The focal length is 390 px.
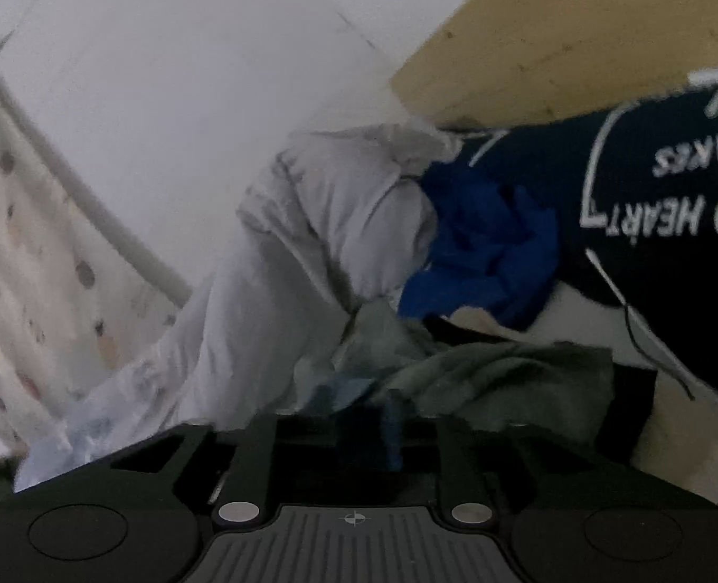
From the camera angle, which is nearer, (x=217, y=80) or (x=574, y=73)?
(x=574, y=73)

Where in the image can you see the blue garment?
[339, 391]

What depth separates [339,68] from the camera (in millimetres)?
1100

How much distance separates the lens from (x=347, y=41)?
108.4cm

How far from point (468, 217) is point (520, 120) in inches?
13.43

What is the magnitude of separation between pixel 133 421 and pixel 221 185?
0.713m

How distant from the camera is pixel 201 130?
106.7cm

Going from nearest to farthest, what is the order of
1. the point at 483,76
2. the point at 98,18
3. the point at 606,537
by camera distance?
the point at 606,537, the point at 483,76, the point at 98,18

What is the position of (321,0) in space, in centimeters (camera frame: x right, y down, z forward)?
(-12.2, -95.2, 103.4)

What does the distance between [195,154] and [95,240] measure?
0.429 metres

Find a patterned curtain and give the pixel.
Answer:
(1, 264)

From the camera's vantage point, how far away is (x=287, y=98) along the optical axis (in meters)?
1.095

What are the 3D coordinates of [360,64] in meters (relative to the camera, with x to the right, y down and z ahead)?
(0.005, -0.722, 1.107)

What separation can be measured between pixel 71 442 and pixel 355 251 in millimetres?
890

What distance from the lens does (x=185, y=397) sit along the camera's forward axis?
2.207 feet

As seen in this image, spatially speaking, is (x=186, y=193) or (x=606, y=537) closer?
(x=606, y=537)

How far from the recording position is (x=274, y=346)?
2.176 ft

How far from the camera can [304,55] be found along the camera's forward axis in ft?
3.519

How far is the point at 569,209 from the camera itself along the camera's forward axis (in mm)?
423

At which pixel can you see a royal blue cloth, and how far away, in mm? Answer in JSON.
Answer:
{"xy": [487, 249], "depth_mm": 550}
